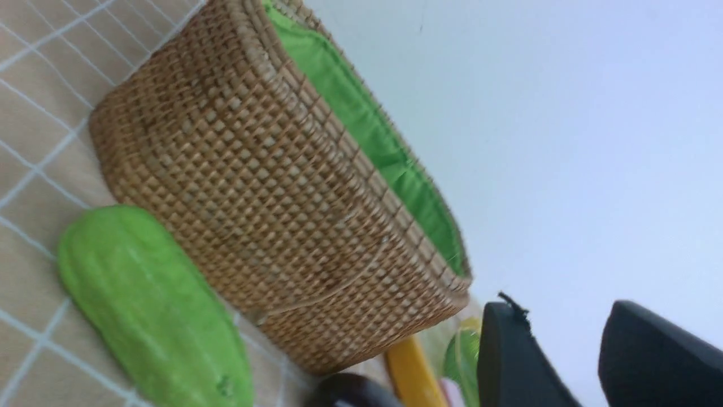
<question>Estimate the true distance between the spot at 554,288 and the spot at 12,147.</question>
<answer>87.7 cm</answer>
<question>Determine the distance from the spot at 57,250 to the spot at 46,384.</question>
<answer>Roughly 6.3 cm in a straight line.</answer>
<question>Of the two, the spot at 46,384 and the spot at 81,126, which one is farther back?</question>
<answer>Farther: the spot at 81,126</answer>
<question>How far off is the spot at 494,208 from whoever took this picture?</question>
<answer>I'd estimate 84.9 cm.</answer>
<question>At what distance from the camera does the spot at 12,147 appear?</question>
<answer>Roughly 25.7 cm.</answer>
<question>For this image, determine the depth of the spot at 57,250.</question>
<answer>23.8 cm, roughly.</answer>
